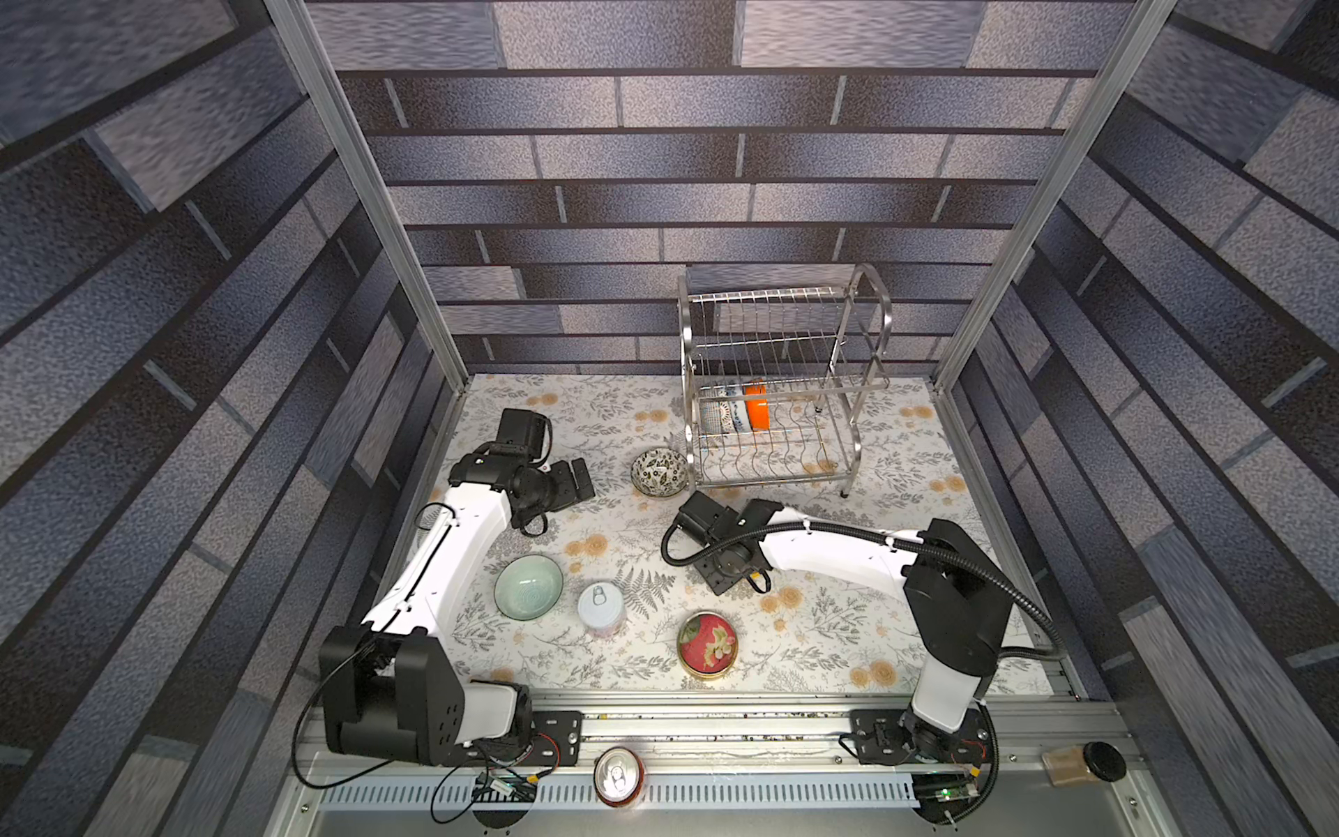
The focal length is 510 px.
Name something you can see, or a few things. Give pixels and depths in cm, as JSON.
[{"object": "dark glass patterned bowl", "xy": [712, 411], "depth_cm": 100.6}]
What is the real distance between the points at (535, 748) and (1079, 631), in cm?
90.7
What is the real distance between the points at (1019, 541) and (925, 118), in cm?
81.0
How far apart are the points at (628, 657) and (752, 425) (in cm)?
49.1
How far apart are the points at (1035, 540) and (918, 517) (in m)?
0.206
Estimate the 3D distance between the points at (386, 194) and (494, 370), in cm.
44.8
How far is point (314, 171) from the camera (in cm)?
77.8
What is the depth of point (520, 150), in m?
0.865
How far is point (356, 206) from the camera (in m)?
0.882
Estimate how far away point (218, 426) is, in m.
0.610
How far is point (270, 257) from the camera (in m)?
0.689
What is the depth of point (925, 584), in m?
0.462
